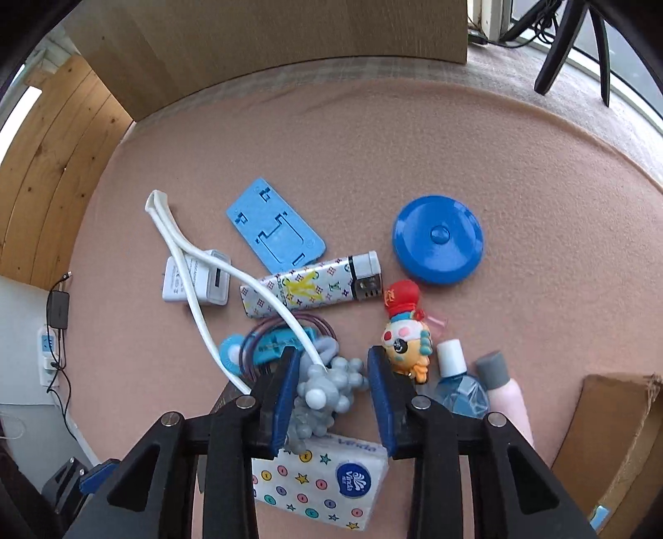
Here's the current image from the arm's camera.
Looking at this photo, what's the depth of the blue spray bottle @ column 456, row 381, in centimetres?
10.8 cm
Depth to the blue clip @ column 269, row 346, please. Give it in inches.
4.8 in
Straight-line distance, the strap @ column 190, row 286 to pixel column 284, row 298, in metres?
0.064 m
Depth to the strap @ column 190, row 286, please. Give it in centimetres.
14.5 cm
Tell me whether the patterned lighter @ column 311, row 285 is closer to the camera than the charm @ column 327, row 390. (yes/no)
no
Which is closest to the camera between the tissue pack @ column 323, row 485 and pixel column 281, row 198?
the tissue pack @ column 323, row 485
